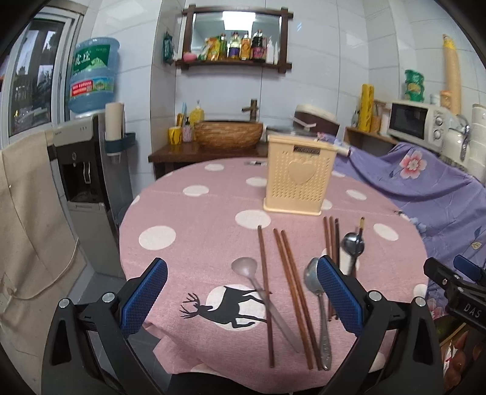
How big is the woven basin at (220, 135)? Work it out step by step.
Physical size ≈ 34.4 cm
Edge pixels: (194, 135), (261, 135)
Apparent size = 261 − 194 = 67 px
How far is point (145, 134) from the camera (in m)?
0.829
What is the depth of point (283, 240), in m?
0.314
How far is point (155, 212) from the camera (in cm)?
37.4
